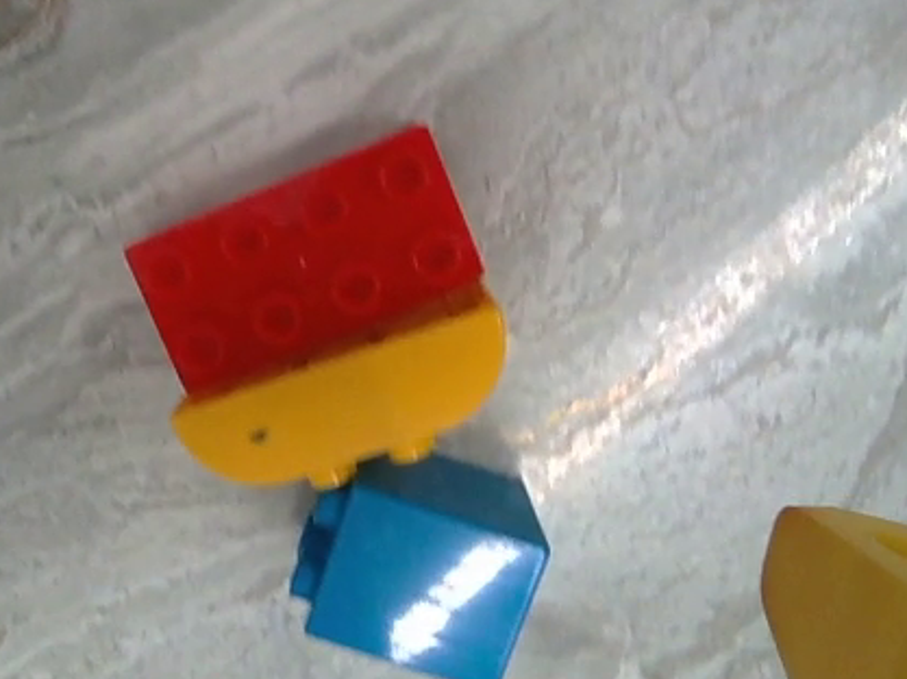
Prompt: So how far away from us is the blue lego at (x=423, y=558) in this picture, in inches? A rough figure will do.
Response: I'd say 6 in.

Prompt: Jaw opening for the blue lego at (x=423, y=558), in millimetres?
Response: That'd be about 45 mm.

